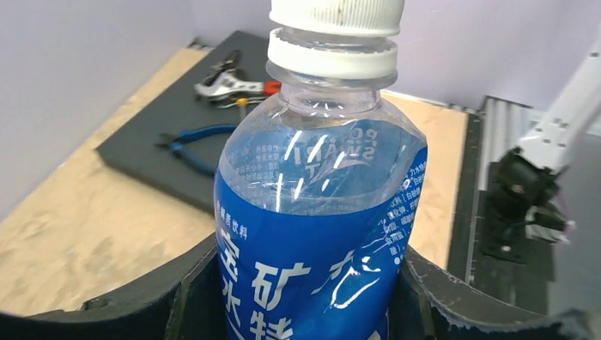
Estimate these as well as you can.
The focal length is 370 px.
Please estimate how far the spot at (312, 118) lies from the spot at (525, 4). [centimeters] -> Roughly 73.3cm
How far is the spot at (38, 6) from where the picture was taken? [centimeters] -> Roughly 60.7cm
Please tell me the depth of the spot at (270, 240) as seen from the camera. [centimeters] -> Roughly 8.3cm
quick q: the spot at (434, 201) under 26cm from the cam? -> No
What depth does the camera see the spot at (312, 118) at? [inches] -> Roughly 3.5in
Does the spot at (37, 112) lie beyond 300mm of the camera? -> Yes
